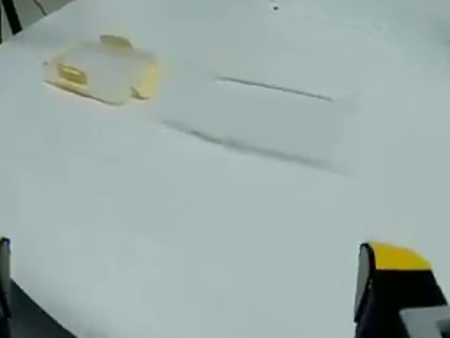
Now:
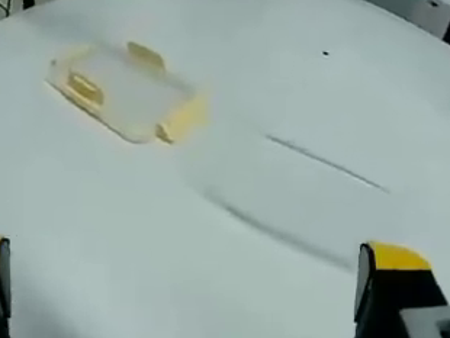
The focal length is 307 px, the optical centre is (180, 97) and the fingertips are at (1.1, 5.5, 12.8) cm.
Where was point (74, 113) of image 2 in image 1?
[67, 97]
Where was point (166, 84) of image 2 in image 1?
[134, 58]
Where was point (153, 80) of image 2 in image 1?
[123, 57]
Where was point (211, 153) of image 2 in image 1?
[177, 99]
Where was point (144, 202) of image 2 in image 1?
[128, 142]
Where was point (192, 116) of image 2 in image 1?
[159, 76]
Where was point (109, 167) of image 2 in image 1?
[98, 125]
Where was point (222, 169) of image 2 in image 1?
[188, 108]
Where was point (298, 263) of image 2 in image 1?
[268, 167]
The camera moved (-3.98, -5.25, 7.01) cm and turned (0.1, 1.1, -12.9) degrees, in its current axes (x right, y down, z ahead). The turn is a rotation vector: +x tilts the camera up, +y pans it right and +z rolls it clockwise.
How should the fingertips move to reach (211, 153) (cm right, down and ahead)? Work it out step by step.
Same point in image 1: (177, 99)
Lens distortion: small
Corrected for the turn = (177, 99) rotated by (-0.1, -1.1, 12.9) degrees = (171, 98)
Disparity in y = 98 - 153 = -55 px
Pixels from centre = 98 - 97 = 1 px
Depth = (focal length × move down - pixels from centre × move ahead) / disparity = (307 × (-5.25) - 1 × 7.01) / (-55) = (-1611.75 - 7.01) / (-55) = -1618.76 / (-55) = 29.4 cm
Right of the camera = (x - centre x) × depth / focal length = (211 - 180) × 29.4 / 307 = 3.0 cm
Down from the camera = (y - centre y) × depth / focal length = (153 - 97) × 29.4 / 307 = 5.4 cm
From the fingertips = (right, down, depth) - fingertips = (3.0, 5.4, 29.4) - (1.1, 5.5, 12.8) = (1.9, -0.1, 16.6) cm
If I closed now, would that point be between the fingertips? no
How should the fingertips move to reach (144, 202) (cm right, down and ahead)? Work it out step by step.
Same point in image 1: (128, 142)
Lens distortion: small
Corrected for the turn = (128, 142) rotated by (-0.1, -1.1, 12.9) degrees = (113, 129)
Disparity in y = 129 - 202 = -73 px
Pixels from centre = 129 - 97 = 32 px
Depth = (focal length × move down - pixels from centre × move ahead) / disparity = (307 × (-5.25) - 32 × 7.01) / (-73) = (-1611.75 - 224.32) / (-73) = -1836.07 / (-73) = 25.2 cm
Right of the camera ≈ -3.1 cm
Down from the camera ≈ 9.0 cm
From the fingertips = (right, down, depth) - fingertips = (-3.1, 9.0, 25.2) - (1.1, 5.5, 12.8) = (-4.2, 3.5, 12.4) cm
If I closed now, would that point be between the fingertips? no
